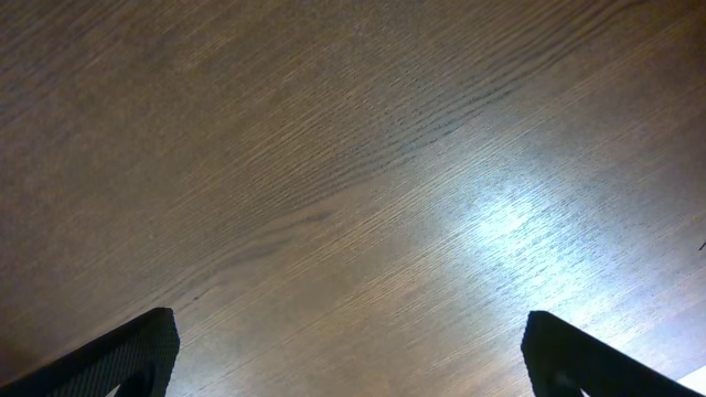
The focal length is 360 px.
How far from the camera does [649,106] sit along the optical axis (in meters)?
0.27

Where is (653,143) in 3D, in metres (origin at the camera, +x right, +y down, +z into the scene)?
(0.241, -0.042, 0.281)

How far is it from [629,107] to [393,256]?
0.697 feet

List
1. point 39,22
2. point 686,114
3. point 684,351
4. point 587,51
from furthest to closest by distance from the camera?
1. point 684,351
2. point 686,114
3. point 587,51
4. point 39,22

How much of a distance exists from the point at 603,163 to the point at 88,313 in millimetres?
422

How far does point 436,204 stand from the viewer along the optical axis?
0.28m

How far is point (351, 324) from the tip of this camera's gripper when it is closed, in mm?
224

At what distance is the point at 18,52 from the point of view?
214 mm

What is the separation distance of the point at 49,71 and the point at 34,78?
0.034 feet

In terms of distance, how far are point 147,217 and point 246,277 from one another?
84 mm

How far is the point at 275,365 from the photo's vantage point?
1.021ft

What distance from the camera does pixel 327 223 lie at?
0.27 m

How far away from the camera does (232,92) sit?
234 millimetres

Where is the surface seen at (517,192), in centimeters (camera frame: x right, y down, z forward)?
(13.3, -0.4, 28.2)

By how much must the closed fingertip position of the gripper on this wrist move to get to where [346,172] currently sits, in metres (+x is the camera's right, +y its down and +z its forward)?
(-0.002, -0.053, 0.166)

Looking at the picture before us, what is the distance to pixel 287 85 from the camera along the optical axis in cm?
23.7

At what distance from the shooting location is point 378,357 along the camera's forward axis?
32.1 centimetres

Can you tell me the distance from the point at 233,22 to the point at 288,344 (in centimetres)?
25.0

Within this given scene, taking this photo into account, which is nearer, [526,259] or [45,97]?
[45,97]

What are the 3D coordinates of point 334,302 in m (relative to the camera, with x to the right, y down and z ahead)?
(-0.012, 0.088, 0.297)

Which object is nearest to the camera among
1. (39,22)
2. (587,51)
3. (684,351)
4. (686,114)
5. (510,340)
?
(39,22)

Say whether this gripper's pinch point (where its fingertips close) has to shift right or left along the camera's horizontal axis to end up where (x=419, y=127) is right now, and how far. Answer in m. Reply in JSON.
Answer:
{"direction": "right", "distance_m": 0.050}

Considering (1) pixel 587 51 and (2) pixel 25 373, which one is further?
(2) pixel 25 373

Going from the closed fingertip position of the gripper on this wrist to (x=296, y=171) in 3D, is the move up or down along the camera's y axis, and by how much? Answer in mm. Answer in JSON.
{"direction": "up", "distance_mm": 53}

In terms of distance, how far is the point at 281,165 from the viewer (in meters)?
0.25

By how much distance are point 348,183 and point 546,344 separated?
191 mm

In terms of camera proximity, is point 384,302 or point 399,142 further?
point 384,302
